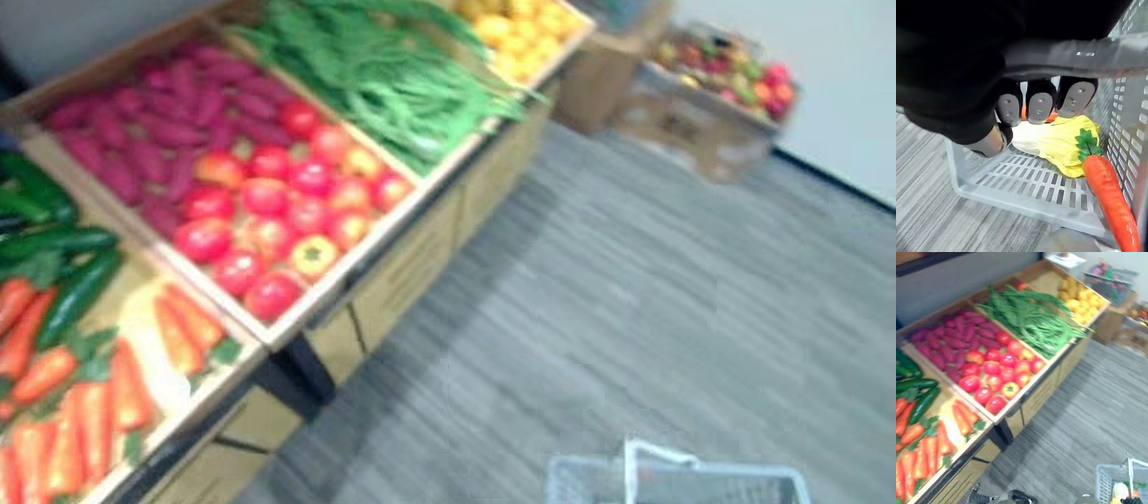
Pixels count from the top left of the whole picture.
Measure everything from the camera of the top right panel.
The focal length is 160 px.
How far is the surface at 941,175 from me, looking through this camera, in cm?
about 74.1 centimeters
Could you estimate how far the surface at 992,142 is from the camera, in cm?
about 9.5 centimeters
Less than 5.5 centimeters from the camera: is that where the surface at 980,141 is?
no
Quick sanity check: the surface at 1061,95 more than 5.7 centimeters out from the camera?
yes
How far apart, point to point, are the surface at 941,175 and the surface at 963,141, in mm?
about 791 millimeters
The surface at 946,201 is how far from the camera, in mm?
about 672 millimeters
